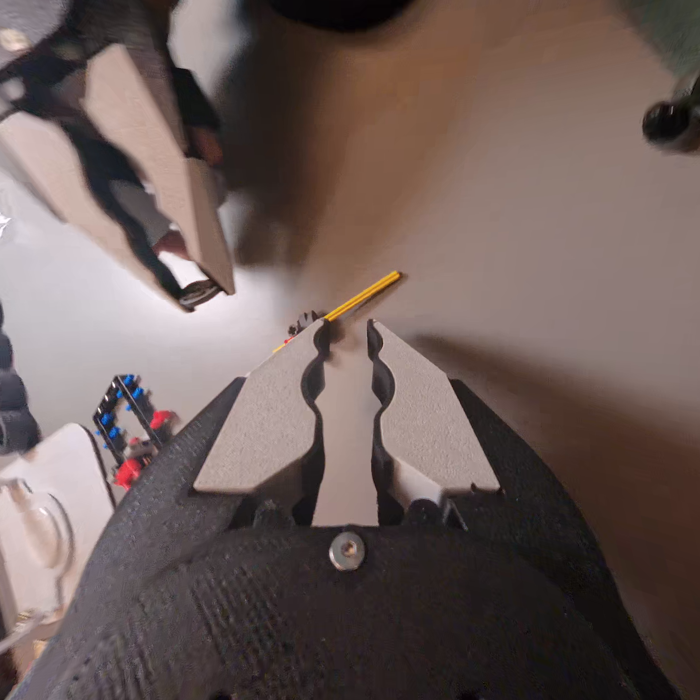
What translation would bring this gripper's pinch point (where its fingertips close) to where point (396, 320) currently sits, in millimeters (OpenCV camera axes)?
(26, -2, 13)

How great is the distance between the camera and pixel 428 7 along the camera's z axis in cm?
15.5

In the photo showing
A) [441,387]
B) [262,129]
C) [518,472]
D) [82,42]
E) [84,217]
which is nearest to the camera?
[518,472]

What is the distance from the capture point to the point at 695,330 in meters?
0.119

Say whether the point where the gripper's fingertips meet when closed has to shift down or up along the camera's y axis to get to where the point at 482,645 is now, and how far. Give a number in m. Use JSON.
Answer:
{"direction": "down", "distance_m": 0.055}

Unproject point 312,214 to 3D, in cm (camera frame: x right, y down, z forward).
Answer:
(-2.4, -8.5, 18.4)

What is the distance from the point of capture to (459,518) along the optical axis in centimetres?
5.9

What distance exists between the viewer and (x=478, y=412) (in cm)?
8.3

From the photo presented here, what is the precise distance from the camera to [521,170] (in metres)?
0.141

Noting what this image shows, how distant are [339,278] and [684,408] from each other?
169mm

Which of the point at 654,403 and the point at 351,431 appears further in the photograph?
the point at 351,431

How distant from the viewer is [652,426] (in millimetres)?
125

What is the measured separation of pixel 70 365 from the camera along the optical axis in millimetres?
285

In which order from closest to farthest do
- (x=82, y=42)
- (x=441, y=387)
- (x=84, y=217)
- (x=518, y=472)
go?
(x=518, y=472) → (x=441, y=387) → (x=82, y=42) → (x=84, y=217)

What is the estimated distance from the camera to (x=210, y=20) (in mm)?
210

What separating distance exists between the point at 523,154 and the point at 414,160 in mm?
52

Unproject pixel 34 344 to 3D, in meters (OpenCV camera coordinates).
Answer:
(-0.332, -0.006, 0.309)

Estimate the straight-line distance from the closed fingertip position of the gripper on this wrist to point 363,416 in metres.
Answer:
0.059

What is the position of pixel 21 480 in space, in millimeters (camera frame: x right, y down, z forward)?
(-352, 140, 315)

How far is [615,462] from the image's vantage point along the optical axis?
130 mm

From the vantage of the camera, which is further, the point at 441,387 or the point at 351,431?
the point at 351,431

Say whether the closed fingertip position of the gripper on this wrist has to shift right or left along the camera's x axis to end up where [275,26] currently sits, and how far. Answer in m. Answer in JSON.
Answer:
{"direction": "left", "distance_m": 0.048}

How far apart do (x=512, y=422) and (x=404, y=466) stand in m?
0.103

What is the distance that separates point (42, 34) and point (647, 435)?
11.21 inches

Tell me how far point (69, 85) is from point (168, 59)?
0.051 m

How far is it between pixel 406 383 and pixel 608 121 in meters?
0.149
